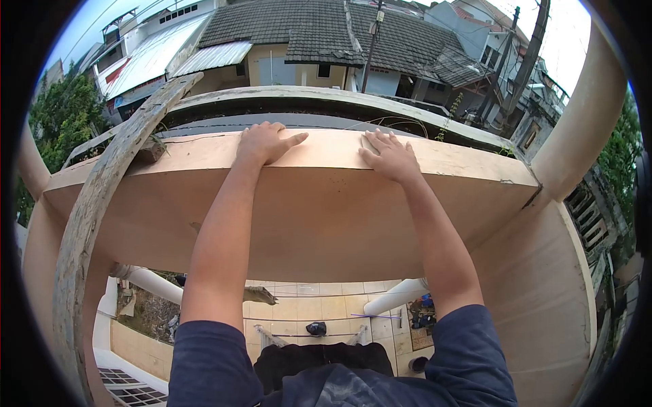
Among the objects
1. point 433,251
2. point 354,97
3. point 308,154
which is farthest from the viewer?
point 354,97

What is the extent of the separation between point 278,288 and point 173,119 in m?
3.247

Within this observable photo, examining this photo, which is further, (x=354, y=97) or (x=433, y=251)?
(x=354, y=97)

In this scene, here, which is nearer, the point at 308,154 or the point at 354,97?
the point at 308,154

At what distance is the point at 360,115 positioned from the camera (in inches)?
43.43

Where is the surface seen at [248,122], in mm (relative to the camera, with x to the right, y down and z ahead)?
(-502, -488, 1101)

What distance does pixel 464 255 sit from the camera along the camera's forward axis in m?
0.292

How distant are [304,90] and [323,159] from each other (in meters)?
0.958

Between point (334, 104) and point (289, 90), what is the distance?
32.1 centimetres

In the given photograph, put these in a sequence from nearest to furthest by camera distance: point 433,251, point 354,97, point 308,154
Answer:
point 433,251, point 308,154, point 354,97

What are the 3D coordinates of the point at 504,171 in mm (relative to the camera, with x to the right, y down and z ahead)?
(560, -106, 504)

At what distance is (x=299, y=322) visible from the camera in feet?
9.401

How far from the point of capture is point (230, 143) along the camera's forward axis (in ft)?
1.427

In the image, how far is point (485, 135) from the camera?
118.9cm

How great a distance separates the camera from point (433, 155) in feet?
1.605

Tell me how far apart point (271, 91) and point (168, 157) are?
3.030 ft

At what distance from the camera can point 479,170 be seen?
0.479m

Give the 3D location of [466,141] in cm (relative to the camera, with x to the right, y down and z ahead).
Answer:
(85.4, -40.0, 109.3)

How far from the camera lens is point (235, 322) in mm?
231

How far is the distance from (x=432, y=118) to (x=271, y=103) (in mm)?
994

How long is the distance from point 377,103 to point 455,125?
54.4 centimetres

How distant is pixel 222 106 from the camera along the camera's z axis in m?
1.043
